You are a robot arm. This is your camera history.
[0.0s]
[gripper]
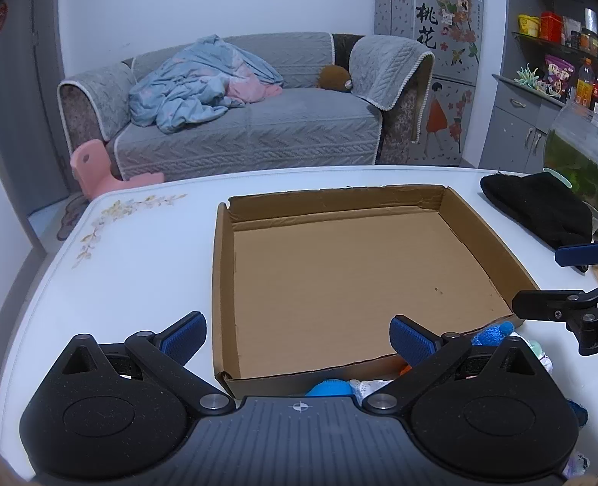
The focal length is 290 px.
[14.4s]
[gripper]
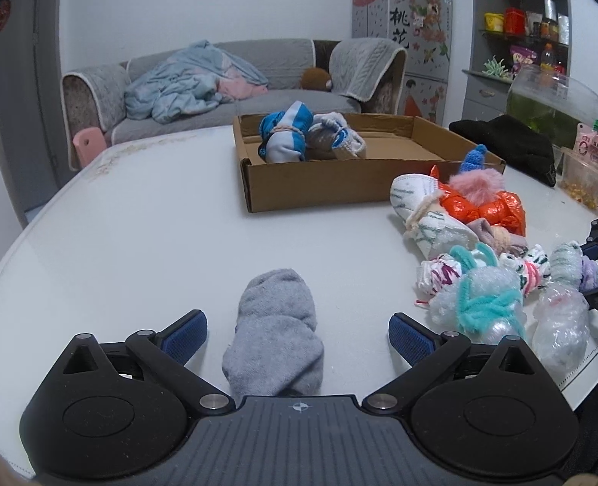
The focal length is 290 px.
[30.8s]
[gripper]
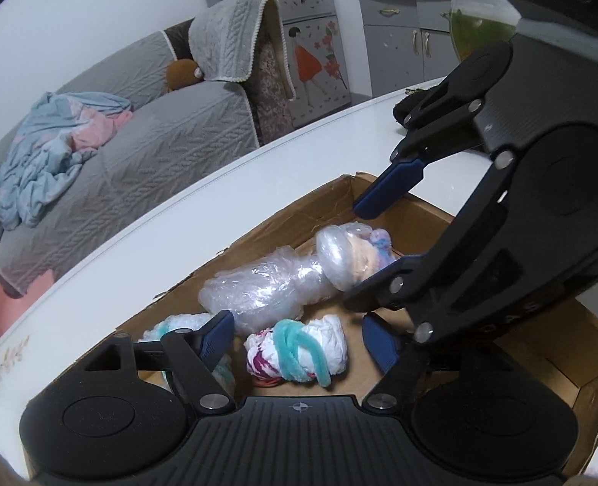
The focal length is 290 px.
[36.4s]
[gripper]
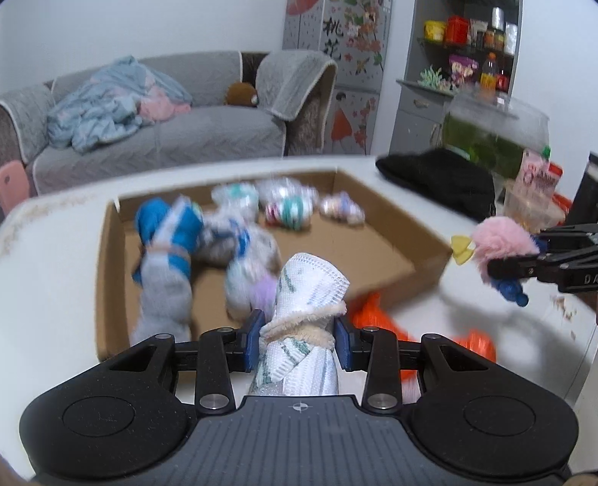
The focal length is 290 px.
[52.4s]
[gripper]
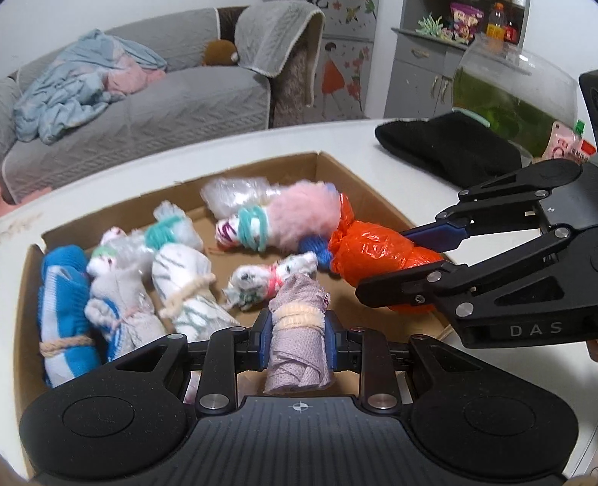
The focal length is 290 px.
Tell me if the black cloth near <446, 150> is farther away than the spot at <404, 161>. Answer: no
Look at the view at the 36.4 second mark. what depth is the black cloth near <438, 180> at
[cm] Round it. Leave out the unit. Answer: 47
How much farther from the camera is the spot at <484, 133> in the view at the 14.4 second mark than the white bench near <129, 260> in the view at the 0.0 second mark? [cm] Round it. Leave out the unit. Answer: 13
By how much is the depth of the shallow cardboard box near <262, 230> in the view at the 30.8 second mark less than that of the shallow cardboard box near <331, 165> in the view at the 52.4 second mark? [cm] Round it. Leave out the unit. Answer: 10
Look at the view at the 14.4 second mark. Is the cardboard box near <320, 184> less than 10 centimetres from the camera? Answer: no
